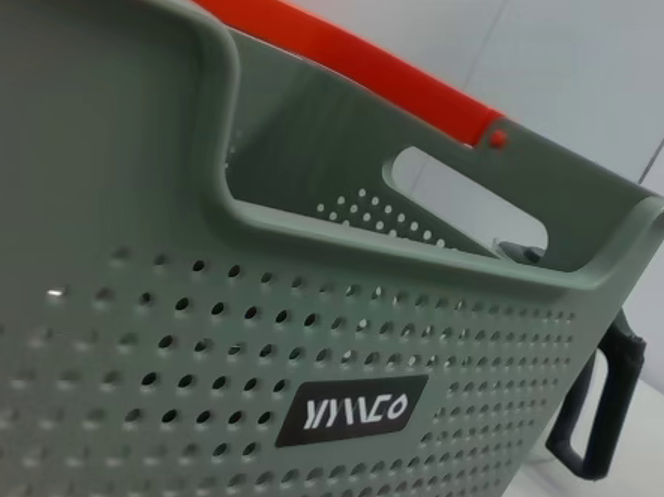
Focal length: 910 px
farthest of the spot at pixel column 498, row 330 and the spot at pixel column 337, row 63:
spot at pixel column 337, row 63
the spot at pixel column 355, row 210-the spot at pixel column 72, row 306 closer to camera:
spot at pixel column 72, row 306
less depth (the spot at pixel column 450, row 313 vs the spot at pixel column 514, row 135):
spot at pixel column 450, row 313
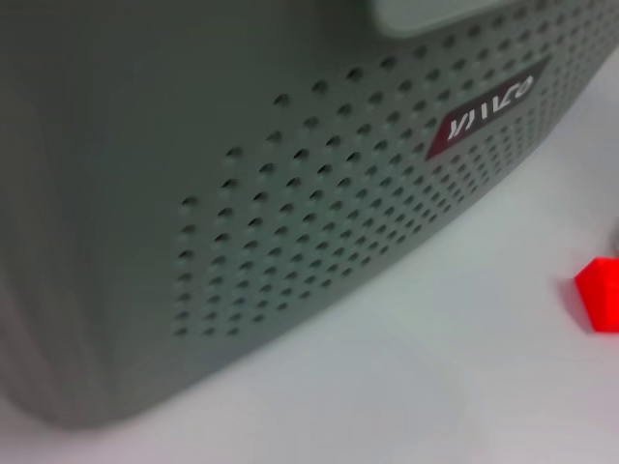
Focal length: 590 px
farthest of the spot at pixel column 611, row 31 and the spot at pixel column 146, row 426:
spot at pixel column 611, row 31
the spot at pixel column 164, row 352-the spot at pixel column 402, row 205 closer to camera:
spot at pixel column 164, row 352
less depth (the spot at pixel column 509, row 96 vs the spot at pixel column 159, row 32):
spot at pixel column 159, row 32
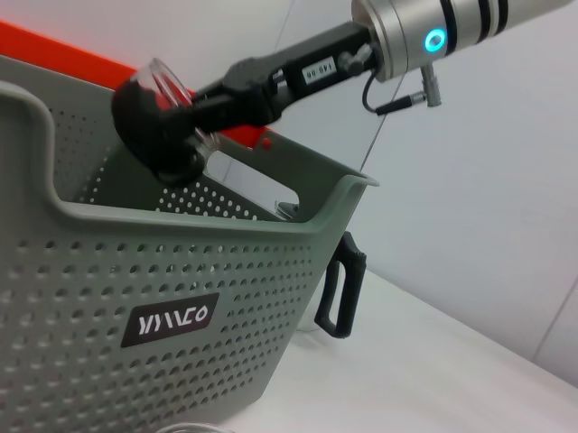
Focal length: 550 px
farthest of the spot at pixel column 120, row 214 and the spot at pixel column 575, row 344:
spot at pixel column 575, row 344
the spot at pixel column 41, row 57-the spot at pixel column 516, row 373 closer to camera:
spot at pixel column 41, row 57
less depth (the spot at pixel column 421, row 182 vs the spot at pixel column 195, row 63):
spot at pixel column 195, row 63
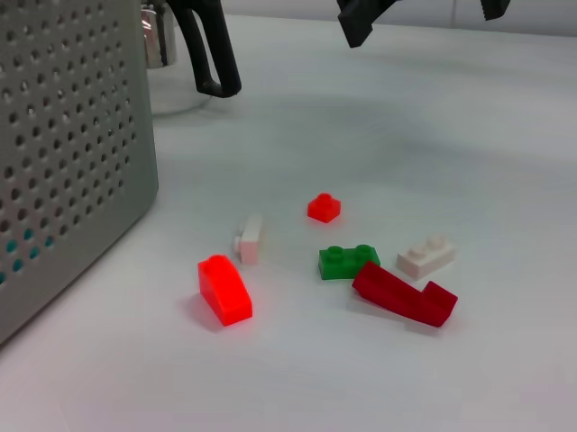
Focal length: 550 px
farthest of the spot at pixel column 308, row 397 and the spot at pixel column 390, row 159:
spot at pixel column 390, row 159
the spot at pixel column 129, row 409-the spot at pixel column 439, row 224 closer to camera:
spot at pixel column 129, row 409
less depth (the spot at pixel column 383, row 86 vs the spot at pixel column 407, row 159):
spot at pixel column 407, row 159
